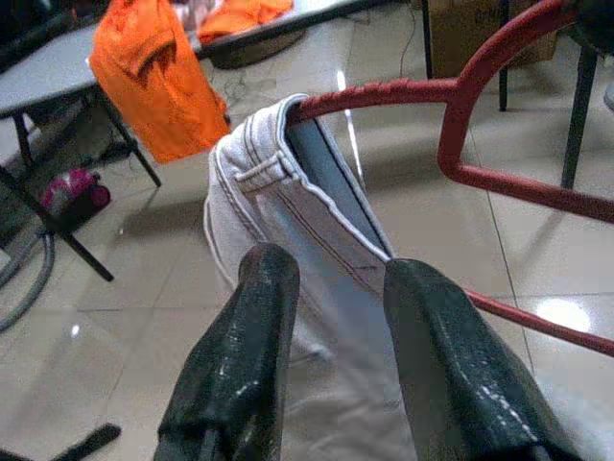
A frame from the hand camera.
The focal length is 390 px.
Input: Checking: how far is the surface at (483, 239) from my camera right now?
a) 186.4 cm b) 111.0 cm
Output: b
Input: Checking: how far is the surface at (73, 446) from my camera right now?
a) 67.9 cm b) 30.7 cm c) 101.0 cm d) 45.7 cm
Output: c
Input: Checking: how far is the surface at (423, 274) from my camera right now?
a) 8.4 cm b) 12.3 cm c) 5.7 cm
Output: a
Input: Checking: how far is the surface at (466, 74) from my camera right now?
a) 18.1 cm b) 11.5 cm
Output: a
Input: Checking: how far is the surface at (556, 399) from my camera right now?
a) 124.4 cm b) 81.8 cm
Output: b
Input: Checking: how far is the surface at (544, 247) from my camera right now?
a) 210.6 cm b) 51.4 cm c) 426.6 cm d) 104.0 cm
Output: d
